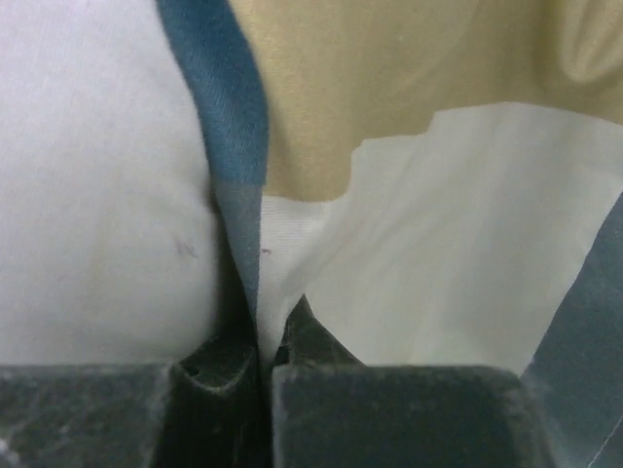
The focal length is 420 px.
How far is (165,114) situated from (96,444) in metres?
0.08

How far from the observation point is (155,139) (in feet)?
0.30

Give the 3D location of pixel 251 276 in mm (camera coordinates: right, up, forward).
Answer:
(-15, -11, 106)

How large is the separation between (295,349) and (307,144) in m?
0.05

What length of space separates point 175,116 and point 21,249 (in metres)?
0.04

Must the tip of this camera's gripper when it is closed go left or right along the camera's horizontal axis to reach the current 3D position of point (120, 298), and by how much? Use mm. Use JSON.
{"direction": "left", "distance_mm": 34}

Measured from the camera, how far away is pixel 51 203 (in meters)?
0.08

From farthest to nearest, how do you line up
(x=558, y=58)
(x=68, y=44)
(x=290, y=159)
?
(x=558, y=58), (x=290, y=159), (x=68, y=44)

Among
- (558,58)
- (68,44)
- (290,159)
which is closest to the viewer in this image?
(68,44)

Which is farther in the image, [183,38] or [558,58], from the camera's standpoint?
[558,58]

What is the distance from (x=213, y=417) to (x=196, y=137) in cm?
6.8

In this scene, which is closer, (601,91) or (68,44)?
(68,44)

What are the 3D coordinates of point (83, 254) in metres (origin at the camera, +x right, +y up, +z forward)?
(-0.049, -0.004, 0.088)

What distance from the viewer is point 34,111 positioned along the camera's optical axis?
7.9cm

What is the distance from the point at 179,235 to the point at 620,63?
0.411 feet

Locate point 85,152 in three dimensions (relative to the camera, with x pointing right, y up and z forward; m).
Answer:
(-0.046, 0.017, 0.084)

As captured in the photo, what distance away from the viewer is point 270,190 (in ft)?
0.35

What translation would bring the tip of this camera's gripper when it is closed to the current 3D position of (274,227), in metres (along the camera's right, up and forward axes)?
(0.000, 0.021, -0.041)

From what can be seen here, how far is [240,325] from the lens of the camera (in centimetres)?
10.1

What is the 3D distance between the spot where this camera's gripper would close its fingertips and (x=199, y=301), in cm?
4.7

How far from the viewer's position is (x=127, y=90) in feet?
0.28

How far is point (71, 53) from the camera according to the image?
0.262 feet

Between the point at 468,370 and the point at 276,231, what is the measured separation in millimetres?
78

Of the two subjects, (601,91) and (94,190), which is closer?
(94,190)

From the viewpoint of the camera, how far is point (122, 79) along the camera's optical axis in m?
0.09

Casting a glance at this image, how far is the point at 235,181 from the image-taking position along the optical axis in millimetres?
101
